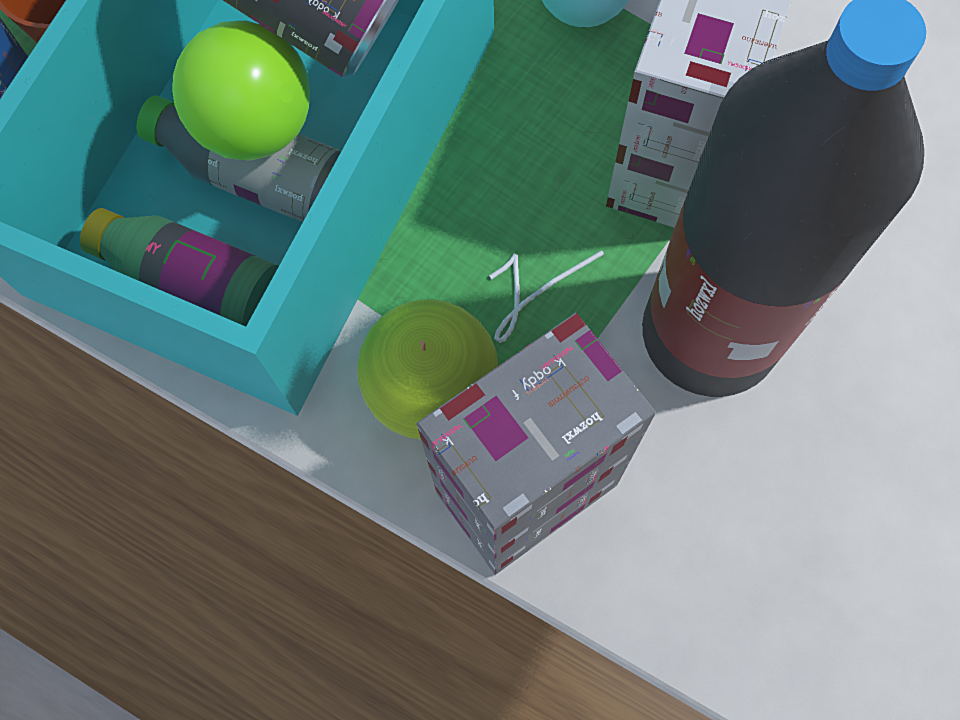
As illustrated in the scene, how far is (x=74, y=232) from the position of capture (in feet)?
2.26

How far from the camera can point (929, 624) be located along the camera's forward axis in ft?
1.99

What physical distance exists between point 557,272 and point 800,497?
0.668ft

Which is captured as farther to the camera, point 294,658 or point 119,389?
point 119,389

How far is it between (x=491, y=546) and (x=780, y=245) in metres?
0.20

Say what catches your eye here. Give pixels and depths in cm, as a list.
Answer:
- box (534,441): 47.3 cm

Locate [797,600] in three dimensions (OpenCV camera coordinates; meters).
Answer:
(0.184, 0.139, 0.613)

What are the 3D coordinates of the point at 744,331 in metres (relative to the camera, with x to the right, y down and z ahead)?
(0.135, -0.015, 0.541)

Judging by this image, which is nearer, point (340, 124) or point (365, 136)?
point (365, 136)

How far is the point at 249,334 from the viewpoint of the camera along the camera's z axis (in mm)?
542

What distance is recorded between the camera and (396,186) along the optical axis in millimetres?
658

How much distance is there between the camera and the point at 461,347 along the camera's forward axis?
588 millimetres

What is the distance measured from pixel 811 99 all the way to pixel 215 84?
0.33 metres

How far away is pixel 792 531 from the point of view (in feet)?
2.05

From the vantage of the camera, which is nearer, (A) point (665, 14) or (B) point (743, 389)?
(A) point (665, 14)

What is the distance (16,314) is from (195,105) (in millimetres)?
1138

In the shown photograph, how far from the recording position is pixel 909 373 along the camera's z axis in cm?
65.5

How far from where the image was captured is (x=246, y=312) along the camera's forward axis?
0.63 m
